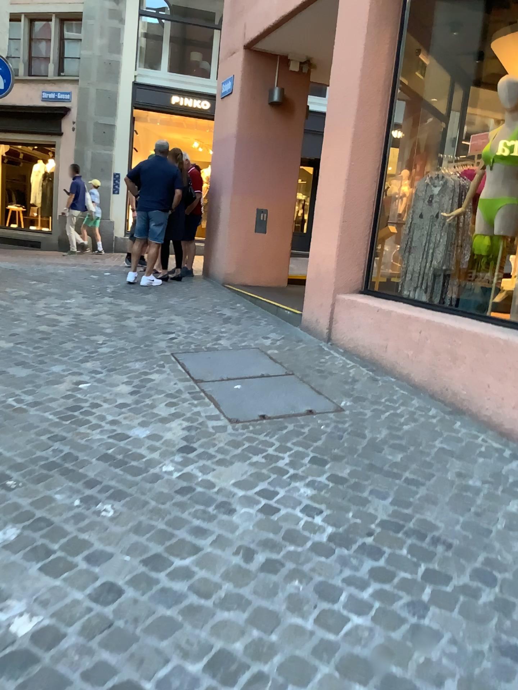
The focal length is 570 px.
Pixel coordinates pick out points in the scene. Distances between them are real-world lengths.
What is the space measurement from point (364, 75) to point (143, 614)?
420cm

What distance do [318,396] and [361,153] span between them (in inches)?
85.6

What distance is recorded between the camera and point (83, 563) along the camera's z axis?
1.85 m

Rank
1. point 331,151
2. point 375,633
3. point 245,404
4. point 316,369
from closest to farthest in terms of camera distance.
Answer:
point 375,633, point 245,404, point 316,369, point 331,151

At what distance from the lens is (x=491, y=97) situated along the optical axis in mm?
3832

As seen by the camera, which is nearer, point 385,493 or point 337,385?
point 385,493

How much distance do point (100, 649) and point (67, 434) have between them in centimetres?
148

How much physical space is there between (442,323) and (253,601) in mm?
2379

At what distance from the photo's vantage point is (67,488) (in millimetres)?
2318

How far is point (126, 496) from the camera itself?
2277 mm

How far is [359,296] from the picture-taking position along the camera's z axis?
14.8 ft

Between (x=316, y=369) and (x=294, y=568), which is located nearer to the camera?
(x=294, y=568)

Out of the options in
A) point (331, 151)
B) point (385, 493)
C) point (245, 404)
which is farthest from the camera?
point (331, 151)

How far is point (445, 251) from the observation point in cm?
444

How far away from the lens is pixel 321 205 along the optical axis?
15.8ft

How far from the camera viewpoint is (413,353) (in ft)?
12.6

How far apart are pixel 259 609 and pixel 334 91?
4035mm

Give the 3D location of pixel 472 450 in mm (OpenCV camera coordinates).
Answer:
(1088, 573, 2902)

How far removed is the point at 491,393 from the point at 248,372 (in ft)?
5.16

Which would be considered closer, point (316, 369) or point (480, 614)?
point (480, 614)

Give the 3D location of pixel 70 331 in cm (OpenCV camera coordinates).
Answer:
(-158, -5, 480)

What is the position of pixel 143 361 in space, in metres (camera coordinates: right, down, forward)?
(-0.82, 0.17, 4.08)

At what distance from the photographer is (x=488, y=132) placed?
3863 mm
